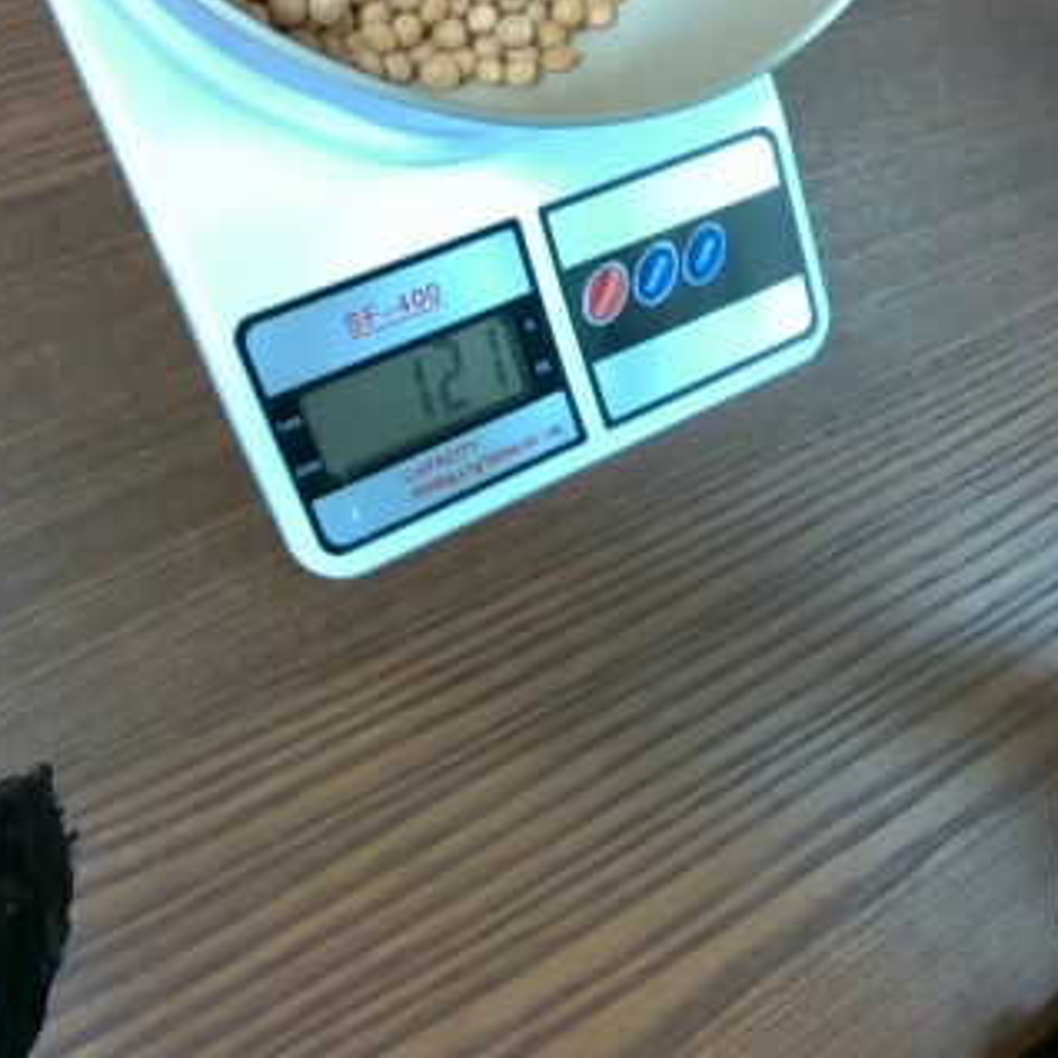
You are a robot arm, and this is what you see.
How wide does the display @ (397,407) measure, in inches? 0.8 in.
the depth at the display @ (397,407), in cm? 24.0 cm.
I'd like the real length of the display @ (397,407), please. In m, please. 0.050 m.
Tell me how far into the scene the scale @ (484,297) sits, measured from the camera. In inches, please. 9.6 in.
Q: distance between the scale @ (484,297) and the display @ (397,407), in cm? 3.1 cm.
